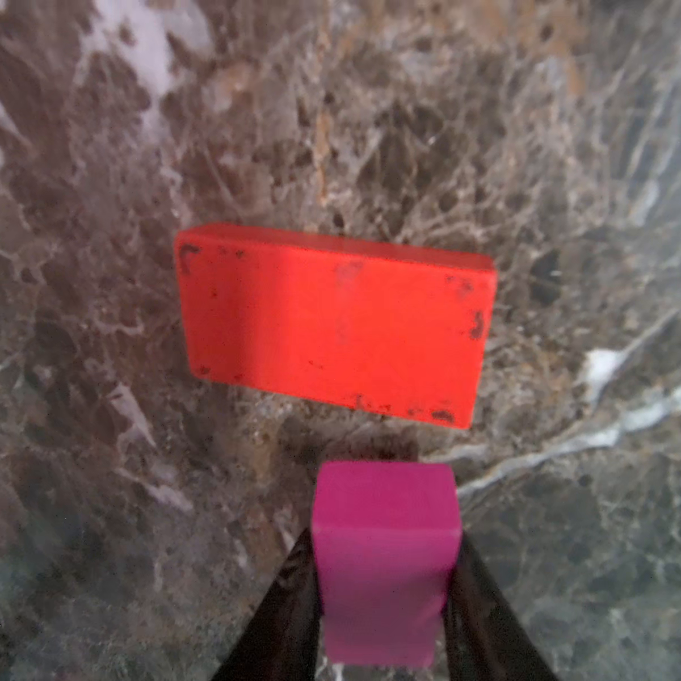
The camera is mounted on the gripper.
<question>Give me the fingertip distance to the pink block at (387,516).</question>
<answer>About 2.5cm straight-line.</answer>
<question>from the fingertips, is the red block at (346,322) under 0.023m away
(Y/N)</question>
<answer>N</answer>
